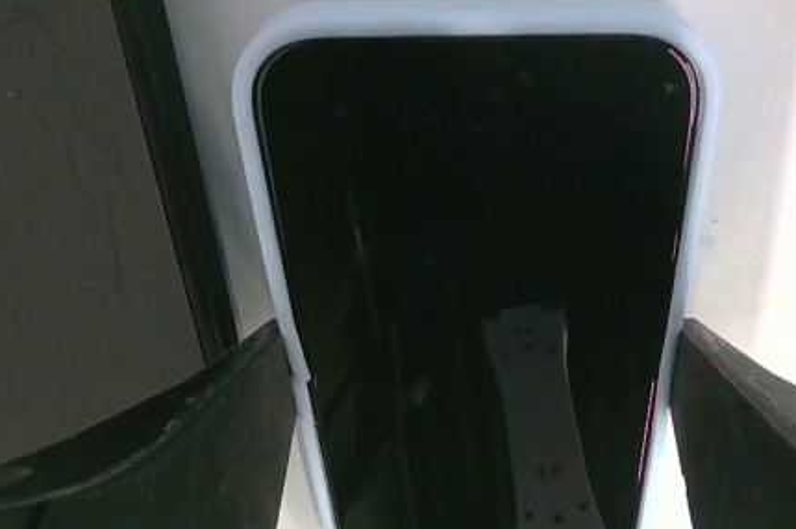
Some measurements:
Looking through the camera, the pale case @ 469,313 is about 12.9 cm away.
With respect to the gripper tips, the lateral displacement of the dark-cased phone @ 34,147 is 8.1 cm to the left.
The depth of the dark-cased phone @ 34,147 is 12.6 cm.
